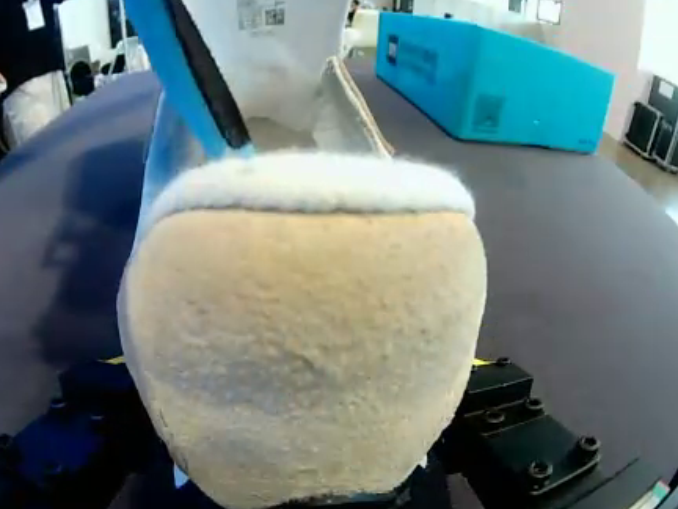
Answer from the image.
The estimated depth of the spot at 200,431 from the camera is 52 mm.
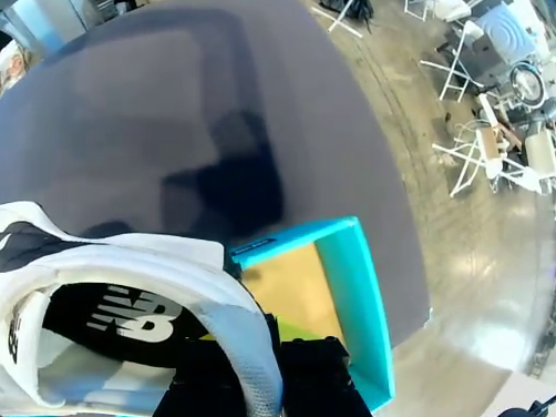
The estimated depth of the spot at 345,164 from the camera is 407 mm.
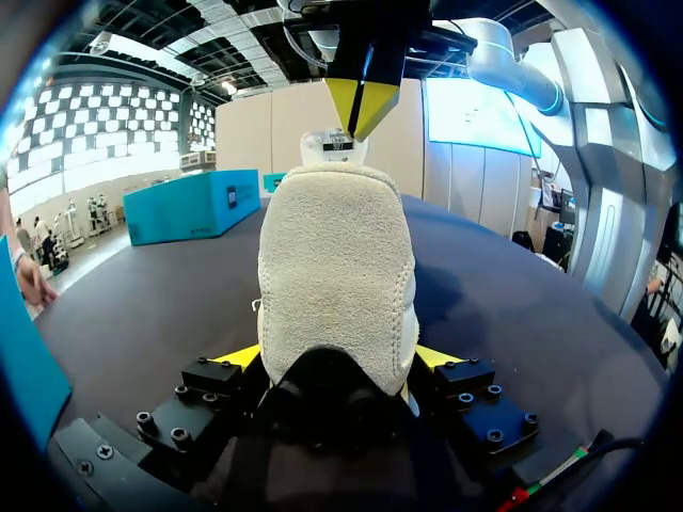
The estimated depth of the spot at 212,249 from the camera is 366 mm.
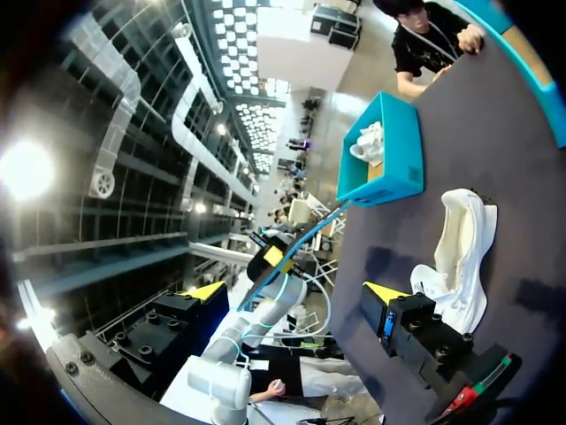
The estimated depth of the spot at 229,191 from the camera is 7431 mm.
